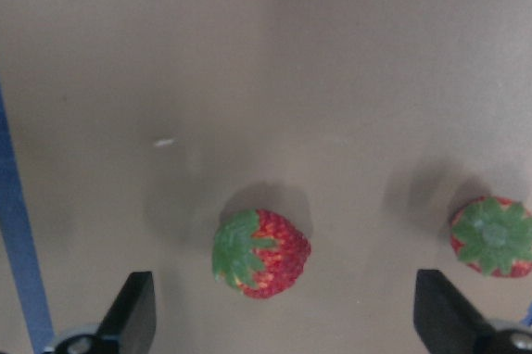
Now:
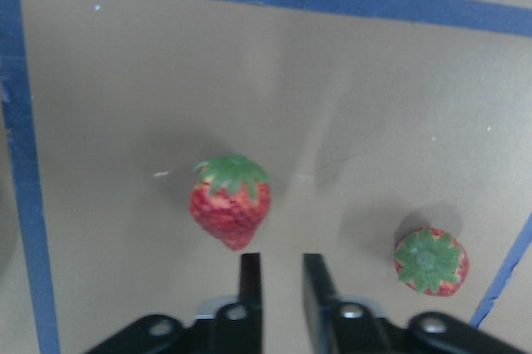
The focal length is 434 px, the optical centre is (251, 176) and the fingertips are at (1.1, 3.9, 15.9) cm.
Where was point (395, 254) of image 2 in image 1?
[452, 229]
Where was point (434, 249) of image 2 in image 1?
[504, 221]
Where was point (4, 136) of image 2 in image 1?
out of view
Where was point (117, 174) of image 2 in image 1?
[110, 145]
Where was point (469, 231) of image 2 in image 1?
out of view
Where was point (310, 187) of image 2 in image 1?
[348, 152]
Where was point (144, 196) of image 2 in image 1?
[146, 172]
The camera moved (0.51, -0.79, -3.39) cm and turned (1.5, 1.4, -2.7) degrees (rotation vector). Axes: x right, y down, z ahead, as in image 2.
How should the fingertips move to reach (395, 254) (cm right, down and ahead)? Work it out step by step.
Same point in image 1: (452, 229)
Lens distortion: small
Without the rotation = (452, 229) rotated by (-1.5, -1.4, 2.7) degrees = (437, 249)
Parallax in x = 437 - 395 = 42 px
Pixels from centre = 437 - 251 = 186 px
Depth = (focal length * move right - pixels from centre * move ahead) / parallax = (434 * 0.51 - 186 * (-3.39)) / 42 = (221.34 - (-630.54)) / 42 = 851.88 / 42 = 20.3 cm
Right of the camera = (x - centre x) * depth / focal length = (395 - 251) * 20.3 / 434 = 6.7 cm
Down from the camera = (y - centre y) * depth / focal length = (254 - 176) * 20.3 / 434 = 3.6 cm
From the fingertips = (right, down, depth) - fingertips = (6.7, 3.6, 20.3) - (1.1, 3.9, 15.9) = (5.6, -0.3, 4.4) cm
Between the fingers? no
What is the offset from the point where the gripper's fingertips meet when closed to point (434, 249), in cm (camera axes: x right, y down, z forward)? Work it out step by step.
Same point in image 1: (504, 221)
Lens distortion: small
Without the rotation = (504, 221) rotated by (-1.5, -1.4, 2.7) degrees = (488, 243)
Parallax in x = 488 - 434 = 54 px
Pixels from centre = 488 - 251 = 237 px
Depth = (focal length * move right - pixels from centre * move ahead) / parallax = (434 * 0.51 - 237 * (-3.39)) / 54 = (221.34 - (-803.43)) / 54 = 1024.77 / 54 = 19.0 cm
Right of the camera = (x - centre x) * depth / focal length = (434 - 251) * 19.0 / 434 = 8.0 cm
Down from the camera = (y - centre y) * depth / focal length = (249 - 176) * 19.0 / 434 = 3.2 cm
From the fingertips = (right, down, depth) - fingertips = (8.0, 3.2, 19.0) - (1.1, 3.9, 15.9) = (6.9, -0.7, 3.1) cm
Between the fingers? no
